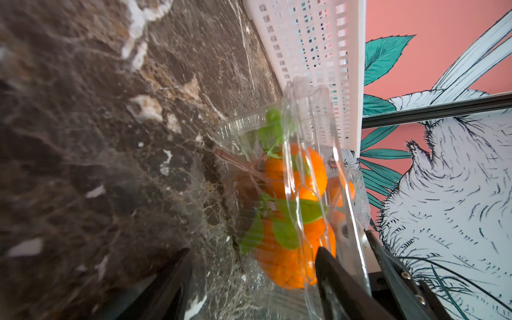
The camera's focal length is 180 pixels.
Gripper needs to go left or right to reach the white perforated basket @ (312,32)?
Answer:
Right.
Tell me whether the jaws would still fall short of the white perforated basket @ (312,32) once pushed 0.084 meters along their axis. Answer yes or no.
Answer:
Yes.
